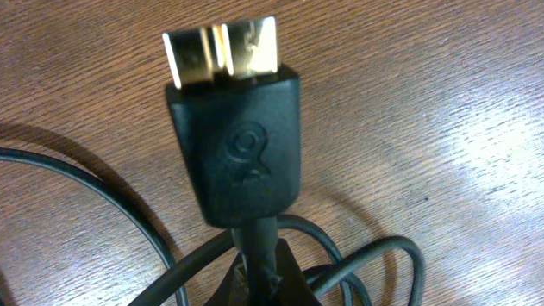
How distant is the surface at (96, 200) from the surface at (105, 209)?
0.6 centimetres
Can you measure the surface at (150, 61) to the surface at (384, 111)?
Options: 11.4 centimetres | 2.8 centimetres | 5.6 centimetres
11.4 centimetres
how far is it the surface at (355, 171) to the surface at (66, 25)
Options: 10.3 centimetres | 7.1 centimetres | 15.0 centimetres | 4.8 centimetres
15.0 centimetres
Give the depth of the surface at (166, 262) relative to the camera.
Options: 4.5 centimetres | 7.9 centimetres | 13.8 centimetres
13.8 centimetres
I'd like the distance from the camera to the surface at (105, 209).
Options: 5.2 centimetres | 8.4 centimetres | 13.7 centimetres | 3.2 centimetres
13.7 centimetres
